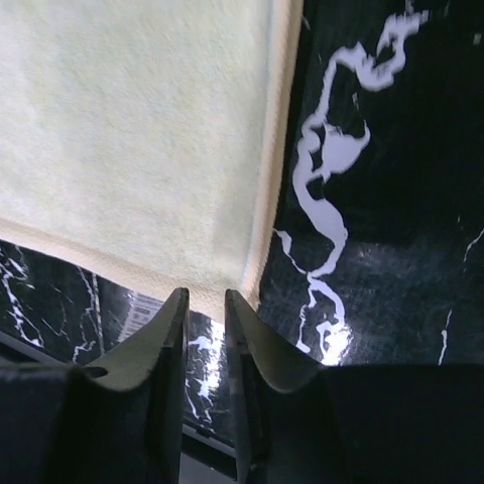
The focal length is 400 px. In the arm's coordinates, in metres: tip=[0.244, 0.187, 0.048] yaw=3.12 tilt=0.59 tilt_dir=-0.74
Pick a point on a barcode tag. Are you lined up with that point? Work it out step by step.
Barcode tag: pixel (144, 308)
Going straight down, the gripper lands at: (244, 254)
Gap right in the picture ~ -0.061 m
Gap up in the picture ~ -0.053 m
Picture right, in the arm's axes = (cos(yaw), sin(yaw)) = (cos(3.12), sin(3.12)) = (-1.000, 0.022)
Picture up, in the arm's axes = (-sin(yaw), cos(yaw)) = (-0.022, -1.000)
Move = gap right * picture right + gap up * picture up = -0.061 * (-1.000, 0.022) + (-0.053) * (-0.022, -1.000) = (0.062, 0.052) m
Target = tip + move = (0.244, 0.187) + (0.062, 0.052) = (0.306, 0.239) m
Distance to move = sqrt(0.062**2 + 0.052**2) = 0.081 m
Lined up (within 0.02 m)? 0.081 >= 0.02, so no
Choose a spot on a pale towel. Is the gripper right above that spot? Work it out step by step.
Pale towel: pixel (104, 135)
Going straight down, the gripper lands at: (244, 254)
Gap right in the picture ~ -0.069 m
Gap up in the picture ~ 0.047 m
Picture right, in the arm's axes = (cos(yaw), sin(yaw)) = (cos(3.12), sin(3.12)) = (-1.000, 0.022)
Picture up, in the arm's axes = (-sin(yaw), cos(yaw)) = (-0.022, -1.000)
Move = gap right * picture right + gap up * picture up = -0.069 * (-1.000, 0.022) + 0.047 * (-0.022, -1.000) = (0.068, -0.049) m
Target = tip + move = (0.244, 0.187) + (0.068, -0.049) = (0.312, 0.138) m
Distance to move = sqrt(0.068**2 + (-0.049)**2) = 0.084 m
Lined up (within 0.02 m)? 0.084 >= 0.02, so no
